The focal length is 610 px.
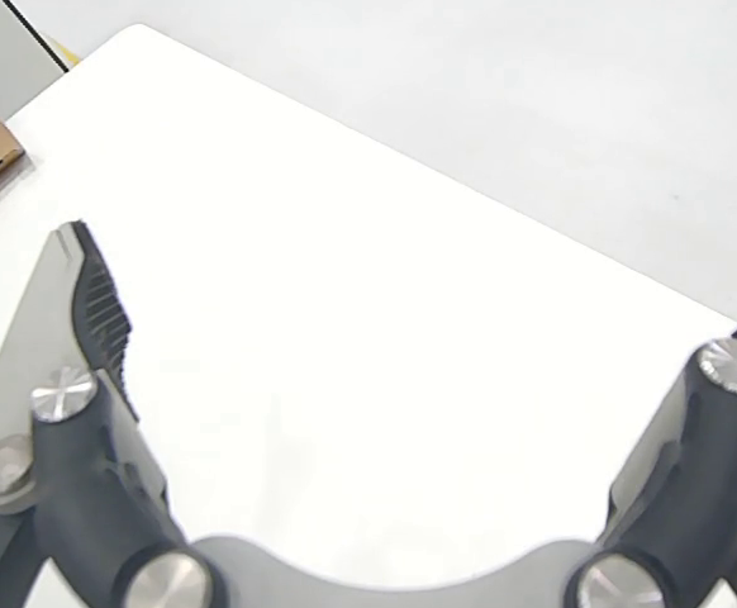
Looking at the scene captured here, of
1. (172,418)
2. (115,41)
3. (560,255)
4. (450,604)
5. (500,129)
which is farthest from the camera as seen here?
(500,129)

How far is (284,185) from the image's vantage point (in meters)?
0.48

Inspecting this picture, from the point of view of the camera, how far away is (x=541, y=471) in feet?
0.97

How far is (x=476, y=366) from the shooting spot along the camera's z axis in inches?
13.20

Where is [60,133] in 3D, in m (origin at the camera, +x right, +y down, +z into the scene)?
(-0.341, -0.187, 0.667)

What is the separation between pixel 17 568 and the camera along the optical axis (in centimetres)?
8.5

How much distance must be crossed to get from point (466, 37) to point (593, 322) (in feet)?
4.44

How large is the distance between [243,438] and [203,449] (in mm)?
28

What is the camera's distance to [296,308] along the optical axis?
0.41 meters

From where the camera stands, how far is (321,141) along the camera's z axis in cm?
49.0

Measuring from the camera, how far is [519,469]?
0.30 meters

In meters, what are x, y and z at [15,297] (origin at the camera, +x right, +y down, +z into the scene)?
(-0.298, -0.008, 0.541)

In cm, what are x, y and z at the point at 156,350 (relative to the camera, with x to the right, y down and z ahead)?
(-14.6, 2.9, 44.4)

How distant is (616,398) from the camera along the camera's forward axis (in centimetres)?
29.4

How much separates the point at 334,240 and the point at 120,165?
0.28 m

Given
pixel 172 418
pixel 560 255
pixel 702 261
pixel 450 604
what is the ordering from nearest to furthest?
pixel 450 604 → pixel 560 255 → pixel 172 418 → pixel 702 261

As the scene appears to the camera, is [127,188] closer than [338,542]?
No

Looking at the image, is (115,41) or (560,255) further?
(115,41)

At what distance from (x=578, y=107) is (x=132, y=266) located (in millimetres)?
1024

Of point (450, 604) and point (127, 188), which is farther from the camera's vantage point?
point (127, 188)

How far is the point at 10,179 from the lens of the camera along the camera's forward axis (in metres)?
0.65

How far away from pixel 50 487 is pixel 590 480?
25.2cm

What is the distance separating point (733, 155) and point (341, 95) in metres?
0.94
